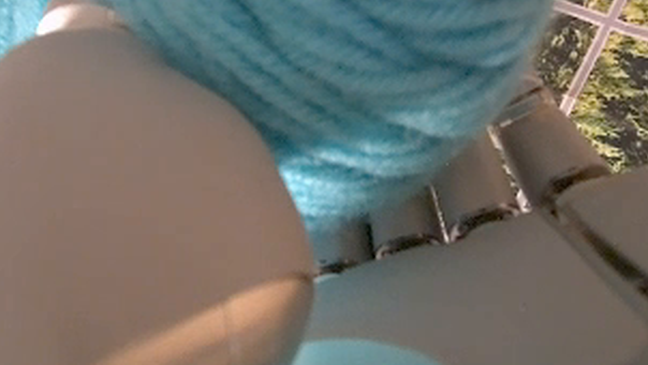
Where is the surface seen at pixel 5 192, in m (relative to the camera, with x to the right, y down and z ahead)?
(-0.034, 0.001, 0.051)

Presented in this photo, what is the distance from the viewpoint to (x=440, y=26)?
7.3cm

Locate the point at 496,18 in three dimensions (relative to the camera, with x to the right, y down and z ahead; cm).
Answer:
(2.8, -2.5, 7.6)

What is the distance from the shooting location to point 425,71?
7.6 centimetres

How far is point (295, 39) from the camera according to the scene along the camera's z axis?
0.068 meters

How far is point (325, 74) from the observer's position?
0.071 metres

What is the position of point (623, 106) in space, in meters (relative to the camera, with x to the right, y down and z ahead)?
(0.286, -0.068, 0.453)

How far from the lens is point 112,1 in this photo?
67mm

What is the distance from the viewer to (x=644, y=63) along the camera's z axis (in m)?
0.453

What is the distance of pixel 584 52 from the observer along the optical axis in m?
0.475

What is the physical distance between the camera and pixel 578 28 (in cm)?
47.9

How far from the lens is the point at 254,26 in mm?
67
